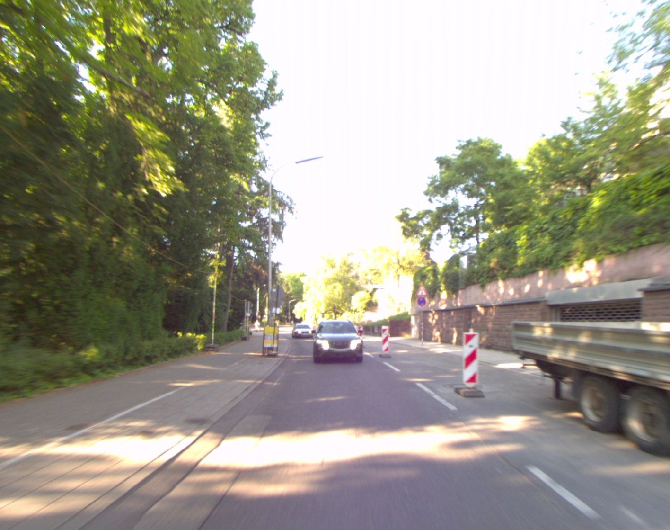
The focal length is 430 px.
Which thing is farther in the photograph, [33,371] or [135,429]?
[33,371]

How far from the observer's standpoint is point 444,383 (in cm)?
1053

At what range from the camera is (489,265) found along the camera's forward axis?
23.0 metres

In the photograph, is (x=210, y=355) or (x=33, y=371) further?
(x=210, y=355)

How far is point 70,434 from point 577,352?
7106 mm

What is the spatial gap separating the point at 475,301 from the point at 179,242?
16.8 metres

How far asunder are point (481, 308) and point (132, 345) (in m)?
17.0

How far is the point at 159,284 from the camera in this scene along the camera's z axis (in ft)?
46.0

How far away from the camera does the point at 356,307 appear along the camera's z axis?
76.9 meters

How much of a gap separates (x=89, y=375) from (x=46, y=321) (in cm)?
162

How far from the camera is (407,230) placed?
3584cm

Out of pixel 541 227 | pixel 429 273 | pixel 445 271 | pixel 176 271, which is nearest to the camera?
pixel 176 271

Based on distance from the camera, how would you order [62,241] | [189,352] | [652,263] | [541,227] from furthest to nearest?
[541,227], [189,352], [652,263], [62,241]

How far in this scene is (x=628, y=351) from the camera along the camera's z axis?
4.70 m

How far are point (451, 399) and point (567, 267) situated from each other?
394 inches

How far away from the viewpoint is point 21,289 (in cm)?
1012

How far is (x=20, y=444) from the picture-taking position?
5304mm

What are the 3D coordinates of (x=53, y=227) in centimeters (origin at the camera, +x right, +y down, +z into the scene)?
(-558, -67, 906)

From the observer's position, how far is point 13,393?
7.22 m

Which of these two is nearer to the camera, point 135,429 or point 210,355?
point 135,429

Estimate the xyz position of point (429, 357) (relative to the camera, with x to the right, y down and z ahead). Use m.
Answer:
(4.20, 4.09, 18.29)

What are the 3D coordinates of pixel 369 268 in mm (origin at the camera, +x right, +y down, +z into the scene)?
(5911, 982, 72167)

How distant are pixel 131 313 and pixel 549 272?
15.3 metres
